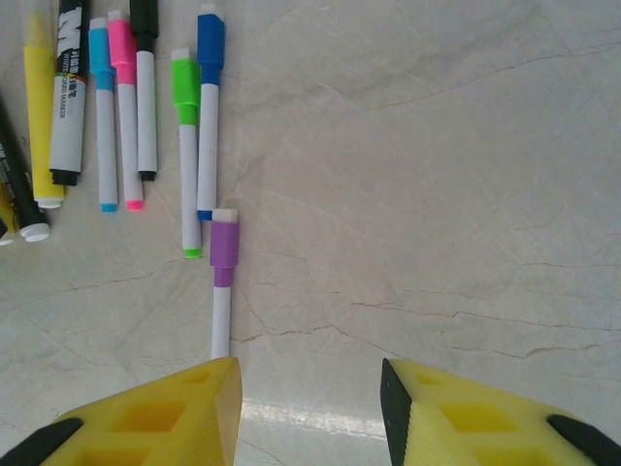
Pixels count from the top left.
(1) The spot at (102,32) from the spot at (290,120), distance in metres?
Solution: about 0.126 m
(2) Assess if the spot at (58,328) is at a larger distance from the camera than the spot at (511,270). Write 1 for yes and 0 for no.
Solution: 1
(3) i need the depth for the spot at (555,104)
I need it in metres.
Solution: about 0.163 m
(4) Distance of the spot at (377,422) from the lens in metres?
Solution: about 0.189 m
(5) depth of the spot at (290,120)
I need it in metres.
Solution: about 0.198 m
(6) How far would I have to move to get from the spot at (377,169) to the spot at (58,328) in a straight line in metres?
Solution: about 0.228 m
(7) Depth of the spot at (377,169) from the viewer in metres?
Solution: about 0.186 m
